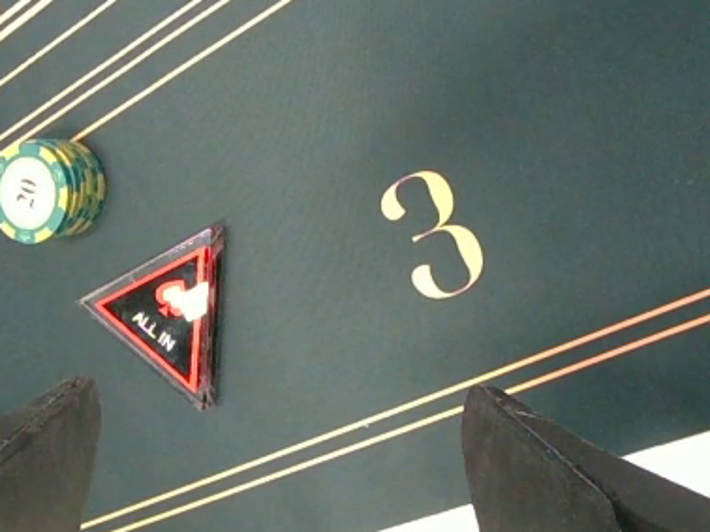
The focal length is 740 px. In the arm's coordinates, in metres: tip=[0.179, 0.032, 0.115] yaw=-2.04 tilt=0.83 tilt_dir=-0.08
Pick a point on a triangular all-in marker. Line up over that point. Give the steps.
Triangular all-in marker: at (158, 309)
Going straight down, the gripper lands at: (416, 319)
Error right in the picture ~ -0.102 m
Error up in the picture ~ -0.001 m
Picture right, in the arm's axes = (cos(yaw), sin(yaw)) = (cos(-2.04), sin(-2.04)) = (-0.452, -0.892)
Picture up, in the arm's axes = (-sin(yaw), cos(yaw)) = (0.892, -0.452)
Move = error right * picture right + error up * picture up = -0.102 * (-0.452, -0.892) + (-0.001) * (0.892, -0.452) = (0.045, 0.091) m
Target = tip + move = (0.179, 0.032) + (0.045, 0.091) = (0.224, 0.123) m
Length of the move = sqrt(0.045**2 + 0.091**2) = 0.102 m
Lined up to begin with (within 0.02 m)? 0.102 >= 0.02, so no
